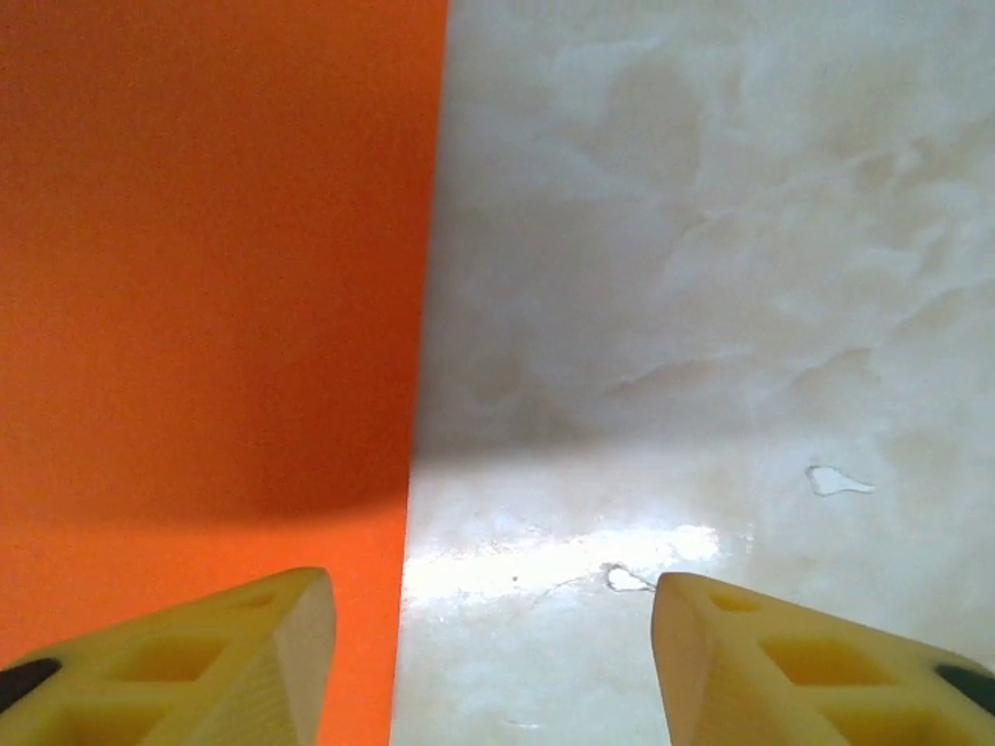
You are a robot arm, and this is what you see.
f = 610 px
Moving straight along its axis, the tool tip reaches the level of the orange sheet located at (215, 163) after 5 cm.
To point right at the orange sheet located at (215, 163), I need to shift 5 cm left and 6 cm up.
